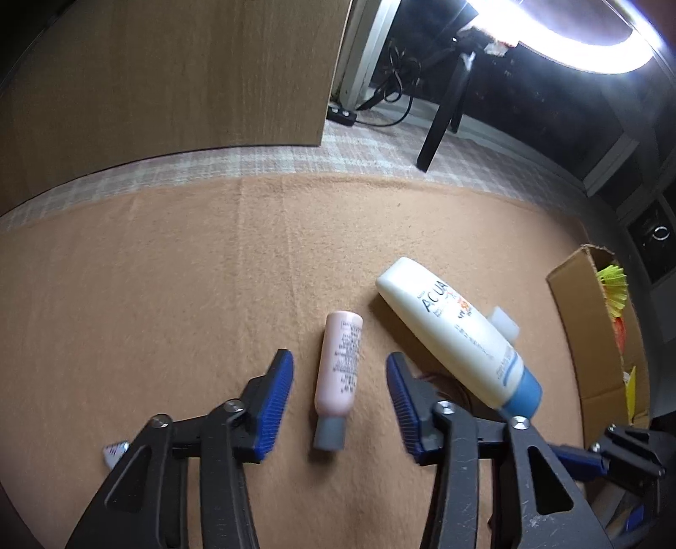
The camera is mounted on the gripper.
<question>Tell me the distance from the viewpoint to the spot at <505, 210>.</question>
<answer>around 285 mm</answer>
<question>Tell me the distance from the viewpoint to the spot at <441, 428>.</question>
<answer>around 69 mm</answer>
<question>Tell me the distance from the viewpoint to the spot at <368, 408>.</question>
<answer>around 144 mm</answer>
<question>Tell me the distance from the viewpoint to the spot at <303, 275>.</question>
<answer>around 174 mm</answer>
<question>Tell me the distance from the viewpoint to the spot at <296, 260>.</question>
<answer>around 178 mm</answer>
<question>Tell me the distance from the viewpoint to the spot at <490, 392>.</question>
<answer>around 141 mm</answer>
